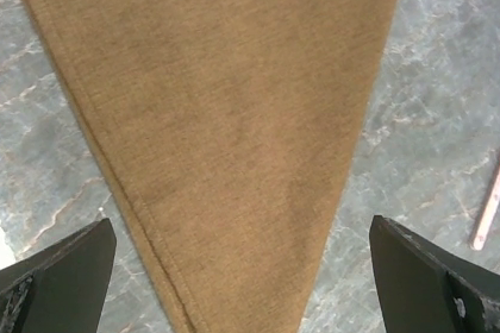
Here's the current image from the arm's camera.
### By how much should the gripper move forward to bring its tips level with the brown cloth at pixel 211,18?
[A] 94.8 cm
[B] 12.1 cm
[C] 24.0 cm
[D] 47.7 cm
[C] 24.0 cm

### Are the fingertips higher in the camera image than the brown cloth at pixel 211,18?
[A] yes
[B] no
[B] no

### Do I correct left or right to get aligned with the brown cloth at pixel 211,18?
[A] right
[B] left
[B] left

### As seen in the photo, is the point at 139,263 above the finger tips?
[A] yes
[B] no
[B] no

